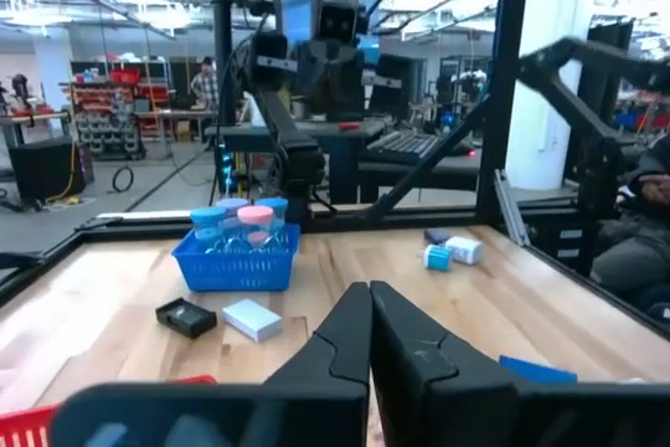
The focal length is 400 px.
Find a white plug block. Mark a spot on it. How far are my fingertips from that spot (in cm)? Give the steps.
Where the fingertips would meet: at (369, 297), depth ≈ 11.0 cm
White plug block: at (247, 316), depth ≈ 43.1 cm
Forward = object depth - fingertip depth = 43.1 - 11.0 = 32.1 cm
Right of the fingertips ≈ -10.1 cm
Down from the fingertips ≈ 7.6 cm
Distance = √(forward² + right² + down²) = √(32.1² + (-10.1)² + 7.6²) = 34.5 cm
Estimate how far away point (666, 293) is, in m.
1.06
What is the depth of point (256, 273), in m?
0.50
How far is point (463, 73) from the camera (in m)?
4.45
